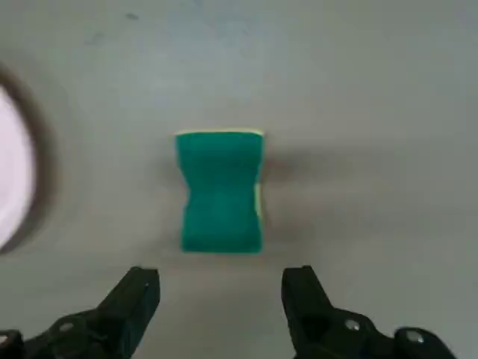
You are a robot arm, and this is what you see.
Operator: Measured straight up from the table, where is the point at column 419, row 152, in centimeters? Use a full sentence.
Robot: Measured up from the table, the point at column 419, row 152 is at 0.0 cm.
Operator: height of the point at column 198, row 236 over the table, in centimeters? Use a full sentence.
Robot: Relative to the table, the height of the point at column 198, row 236 is 2.6 cm.
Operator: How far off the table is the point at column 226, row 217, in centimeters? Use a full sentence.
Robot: The point at column 226, row 217 is 2.4 cm above the table.
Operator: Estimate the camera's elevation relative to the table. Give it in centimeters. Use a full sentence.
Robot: The lens's height over the table is 24.8 cm.
